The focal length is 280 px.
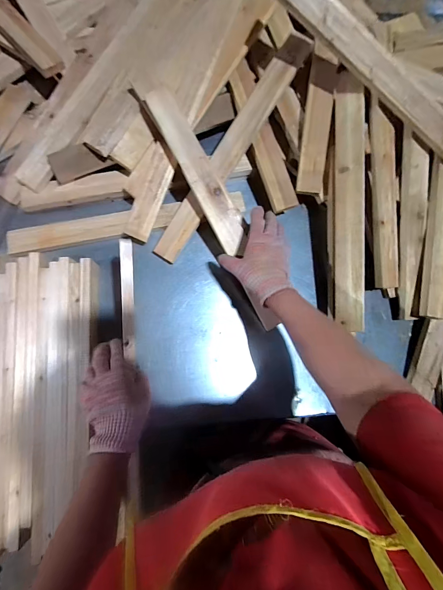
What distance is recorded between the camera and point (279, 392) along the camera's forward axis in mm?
602

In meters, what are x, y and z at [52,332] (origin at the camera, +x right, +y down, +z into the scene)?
(-0.315, 0.070, 0.515)

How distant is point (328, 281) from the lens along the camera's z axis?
617 mm

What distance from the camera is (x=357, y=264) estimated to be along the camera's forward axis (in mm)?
570

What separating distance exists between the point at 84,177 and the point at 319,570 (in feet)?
2.259

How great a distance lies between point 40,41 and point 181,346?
2.232 feet

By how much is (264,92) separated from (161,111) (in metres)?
0.217

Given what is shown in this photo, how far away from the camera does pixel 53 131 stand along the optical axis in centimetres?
58.1

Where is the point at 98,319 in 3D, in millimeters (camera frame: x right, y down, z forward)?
(-241, 48, 546)

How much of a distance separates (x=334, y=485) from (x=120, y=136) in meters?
0.636

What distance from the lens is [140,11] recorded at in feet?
2.010

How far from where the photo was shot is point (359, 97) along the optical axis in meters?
0.579

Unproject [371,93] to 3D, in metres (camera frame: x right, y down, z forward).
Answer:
(0.292, -0.392, 0.586)

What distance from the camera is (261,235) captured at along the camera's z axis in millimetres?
527

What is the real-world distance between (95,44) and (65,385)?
0.703m

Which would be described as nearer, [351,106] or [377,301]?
[351,106]

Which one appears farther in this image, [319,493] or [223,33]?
[223,33]

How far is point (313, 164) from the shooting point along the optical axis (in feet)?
2.023

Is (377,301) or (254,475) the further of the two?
(377,301)

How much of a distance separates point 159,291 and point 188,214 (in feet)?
0.565

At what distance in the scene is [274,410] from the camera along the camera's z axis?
23.61 inches

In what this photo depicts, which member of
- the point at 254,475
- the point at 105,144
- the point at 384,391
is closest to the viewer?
the point at 254,475

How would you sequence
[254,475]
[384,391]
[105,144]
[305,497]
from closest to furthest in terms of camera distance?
1. [305,497]
2. [254,475]
3. [384,391]
4. [105,144]
